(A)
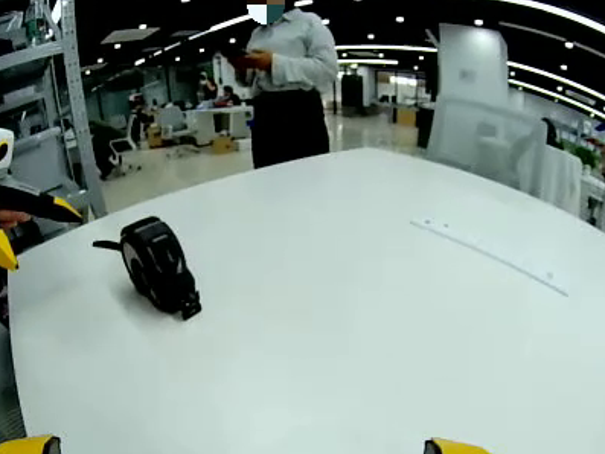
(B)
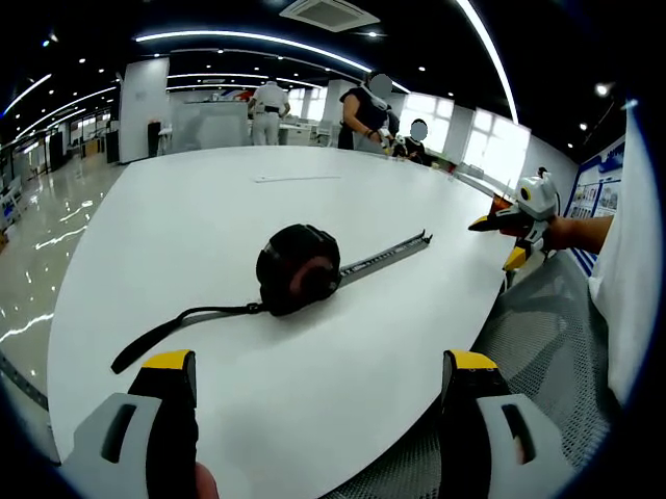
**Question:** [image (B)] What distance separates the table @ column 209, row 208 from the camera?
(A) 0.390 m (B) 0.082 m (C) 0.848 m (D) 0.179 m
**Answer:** A

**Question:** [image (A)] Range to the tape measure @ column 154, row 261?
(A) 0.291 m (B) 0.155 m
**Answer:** A

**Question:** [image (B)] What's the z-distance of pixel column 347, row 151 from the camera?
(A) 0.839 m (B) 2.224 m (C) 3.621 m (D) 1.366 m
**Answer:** D

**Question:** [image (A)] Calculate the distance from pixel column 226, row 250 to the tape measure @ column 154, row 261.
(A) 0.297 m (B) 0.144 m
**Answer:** B

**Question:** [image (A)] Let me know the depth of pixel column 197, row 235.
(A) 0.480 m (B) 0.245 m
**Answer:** A

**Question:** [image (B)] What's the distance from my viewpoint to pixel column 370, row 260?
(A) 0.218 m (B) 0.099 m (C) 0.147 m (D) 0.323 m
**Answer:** D

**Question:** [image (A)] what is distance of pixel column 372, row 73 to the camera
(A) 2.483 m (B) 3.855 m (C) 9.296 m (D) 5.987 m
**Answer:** D

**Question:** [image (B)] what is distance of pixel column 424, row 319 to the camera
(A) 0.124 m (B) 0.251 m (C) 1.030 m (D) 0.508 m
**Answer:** B

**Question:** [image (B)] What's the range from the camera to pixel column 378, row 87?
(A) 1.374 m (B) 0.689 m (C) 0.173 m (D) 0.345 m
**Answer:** A

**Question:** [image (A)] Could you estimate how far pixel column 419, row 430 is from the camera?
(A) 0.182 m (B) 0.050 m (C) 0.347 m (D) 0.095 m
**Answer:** A

